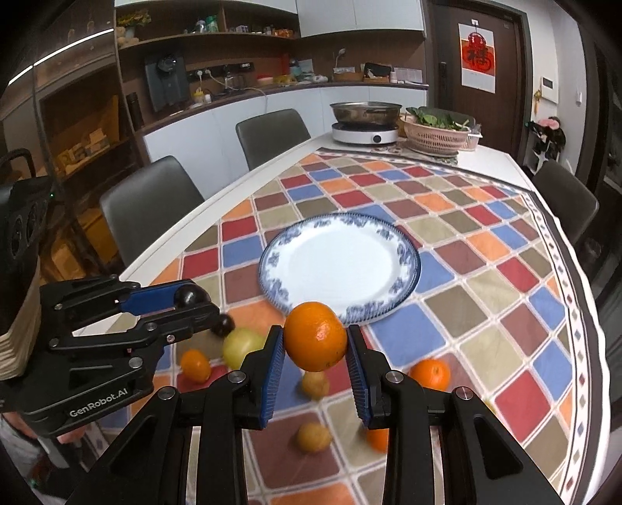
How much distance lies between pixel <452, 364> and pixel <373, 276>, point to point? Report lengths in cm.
15.0
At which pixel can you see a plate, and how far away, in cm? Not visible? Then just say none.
<338, 264>, 32.9 centimeters
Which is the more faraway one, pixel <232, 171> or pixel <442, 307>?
pixel <232, 171>
